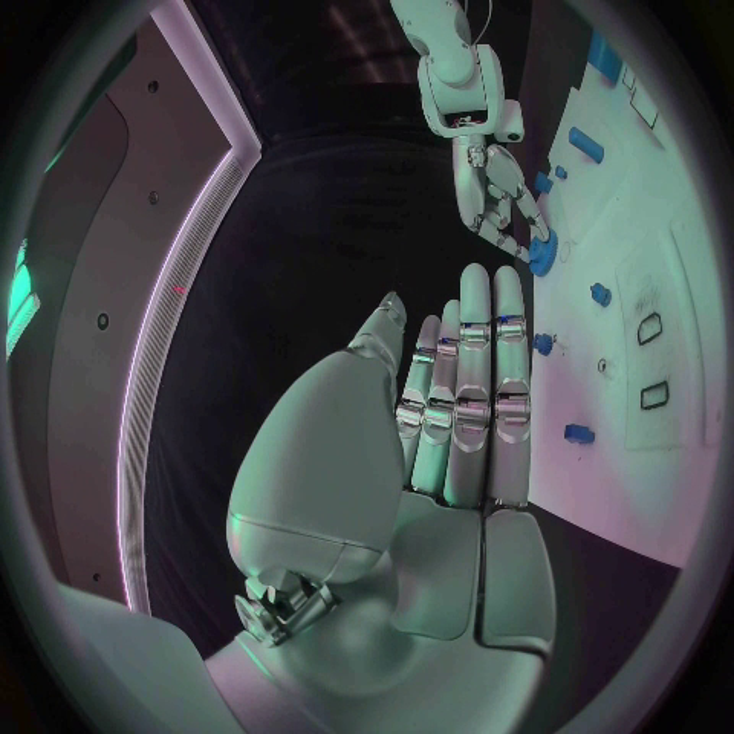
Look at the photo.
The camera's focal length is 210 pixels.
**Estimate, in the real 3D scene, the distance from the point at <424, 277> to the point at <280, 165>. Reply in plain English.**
approx 1175mm

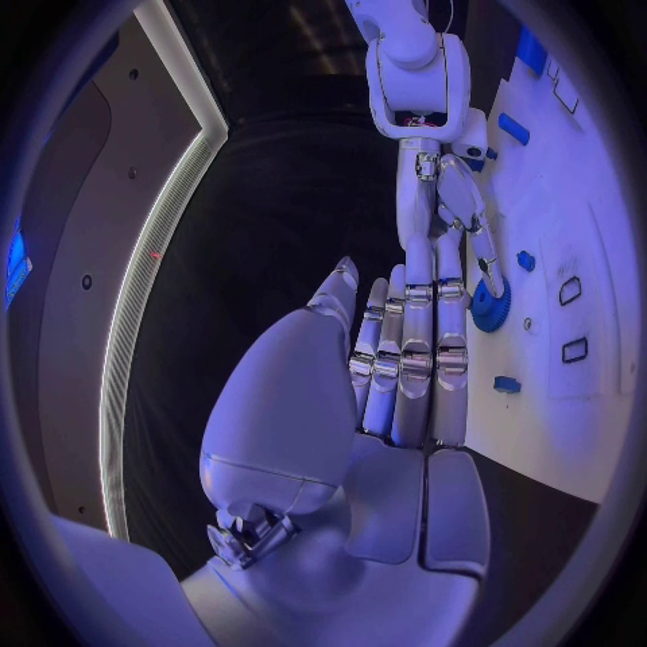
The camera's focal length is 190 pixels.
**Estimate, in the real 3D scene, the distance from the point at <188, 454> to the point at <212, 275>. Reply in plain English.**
approx 735mm

